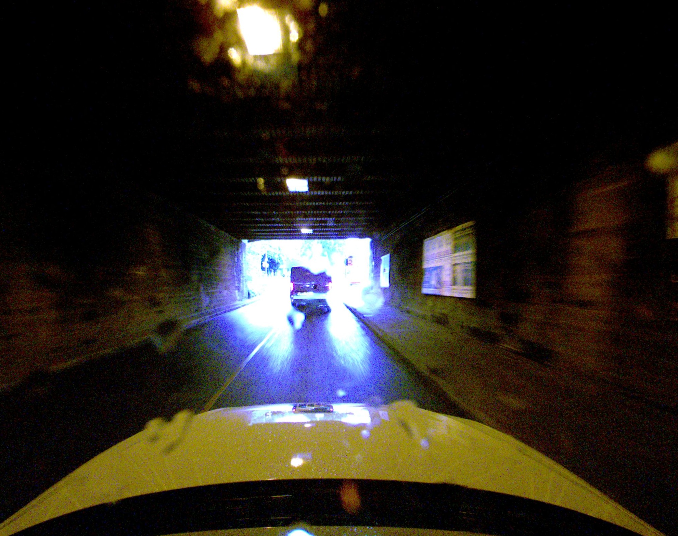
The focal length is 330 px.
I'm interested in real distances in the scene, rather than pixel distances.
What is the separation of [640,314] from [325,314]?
38.1 feet

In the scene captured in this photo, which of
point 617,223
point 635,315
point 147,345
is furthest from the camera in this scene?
point 147,345

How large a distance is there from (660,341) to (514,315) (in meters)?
2.56

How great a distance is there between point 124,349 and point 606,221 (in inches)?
350

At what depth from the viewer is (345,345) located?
7724mm

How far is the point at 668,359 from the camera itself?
3669 millimetres

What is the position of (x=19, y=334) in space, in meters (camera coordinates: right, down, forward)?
(-5.35, 1.08, 5.05)

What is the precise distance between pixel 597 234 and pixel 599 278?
1.80 ft

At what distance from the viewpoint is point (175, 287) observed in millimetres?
11319

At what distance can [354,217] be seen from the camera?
15657 millimetres

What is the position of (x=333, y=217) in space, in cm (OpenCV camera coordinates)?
(-34, -233, 1564)

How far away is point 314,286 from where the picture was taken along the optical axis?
15360mm

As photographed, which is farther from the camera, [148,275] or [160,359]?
[148,275]

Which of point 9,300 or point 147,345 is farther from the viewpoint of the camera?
point 147,345

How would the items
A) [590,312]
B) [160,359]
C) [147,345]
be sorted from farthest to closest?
[147,345]
[160,359]
[590,312]

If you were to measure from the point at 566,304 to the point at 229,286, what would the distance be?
16.5 m

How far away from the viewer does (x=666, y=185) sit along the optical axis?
12.2 ft

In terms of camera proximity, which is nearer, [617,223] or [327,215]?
[617,223]

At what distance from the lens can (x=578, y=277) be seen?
4906 mm

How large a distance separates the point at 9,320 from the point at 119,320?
9.87 ft

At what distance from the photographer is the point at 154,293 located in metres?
9.81

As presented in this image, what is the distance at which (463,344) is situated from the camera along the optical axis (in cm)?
704

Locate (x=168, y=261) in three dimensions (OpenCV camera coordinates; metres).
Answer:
(-5.87, -0.23, 10.91)
